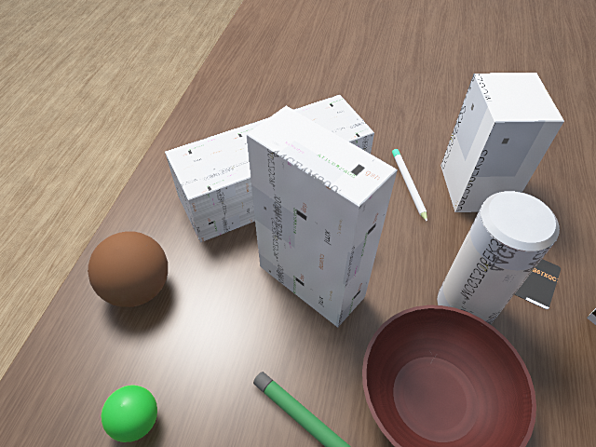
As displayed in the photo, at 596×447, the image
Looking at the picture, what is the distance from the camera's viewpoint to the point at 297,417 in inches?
14.12

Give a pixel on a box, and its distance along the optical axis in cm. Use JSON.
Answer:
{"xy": [317, 210], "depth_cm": 31.6}

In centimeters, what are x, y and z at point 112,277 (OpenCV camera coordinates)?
(-15.1, 4.4, 37.9)

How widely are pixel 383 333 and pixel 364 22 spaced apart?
53.6cm

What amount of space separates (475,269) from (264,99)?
0.372m

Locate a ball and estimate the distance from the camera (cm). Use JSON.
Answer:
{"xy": [128, 413], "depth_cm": 33.3}

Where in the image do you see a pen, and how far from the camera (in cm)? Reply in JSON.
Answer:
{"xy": [410, 183], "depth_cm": 51.1}

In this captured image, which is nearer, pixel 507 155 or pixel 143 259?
pixel 143 259

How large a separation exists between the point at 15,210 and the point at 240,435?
4.768 feet

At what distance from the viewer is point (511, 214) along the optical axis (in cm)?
32.4

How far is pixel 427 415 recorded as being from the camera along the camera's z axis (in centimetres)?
36.7

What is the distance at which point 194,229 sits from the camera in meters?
0.477

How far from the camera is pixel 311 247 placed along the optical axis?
1.164ft

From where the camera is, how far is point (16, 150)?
1.675m

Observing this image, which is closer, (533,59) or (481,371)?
(481,371)

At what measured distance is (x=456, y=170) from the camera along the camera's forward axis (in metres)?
0.489

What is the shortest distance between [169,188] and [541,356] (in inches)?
15.73

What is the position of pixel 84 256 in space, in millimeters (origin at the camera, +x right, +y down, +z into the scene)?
(-211, 33, 459)

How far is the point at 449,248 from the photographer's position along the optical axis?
469 mm

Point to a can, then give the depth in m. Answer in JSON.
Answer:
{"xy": [498, 253], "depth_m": 0.323}
